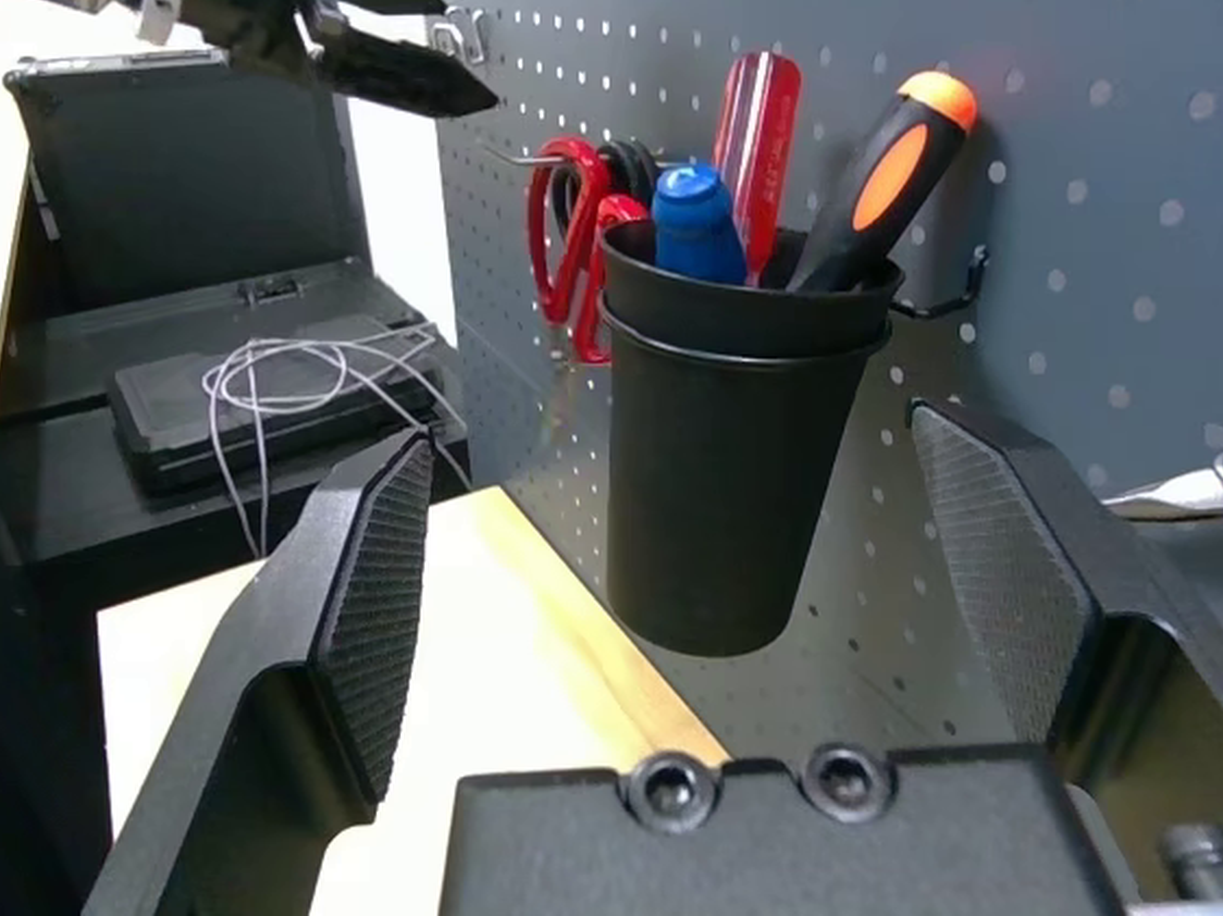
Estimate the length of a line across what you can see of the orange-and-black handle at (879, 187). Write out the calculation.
Real size ≈ 2.0 cm
Endpoints: (848, 166), (914, 212)
Size in the image = √((914 − 848)² + (212 − 166)²) = 80 px
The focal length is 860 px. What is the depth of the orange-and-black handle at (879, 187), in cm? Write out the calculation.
Distance from the camera = focal length × real size ÷ size in the image = 860 × 2.0 ÷ 80 = 21.5 cm
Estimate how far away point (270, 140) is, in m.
1.206
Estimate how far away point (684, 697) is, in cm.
46.0
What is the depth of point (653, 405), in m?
0.214
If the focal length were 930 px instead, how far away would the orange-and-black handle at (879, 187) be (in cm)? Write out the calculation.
Distance from the camera = focal length × real size ÷ size in the image = 930 × 2.0 ÷ 80 = 23.2 cm
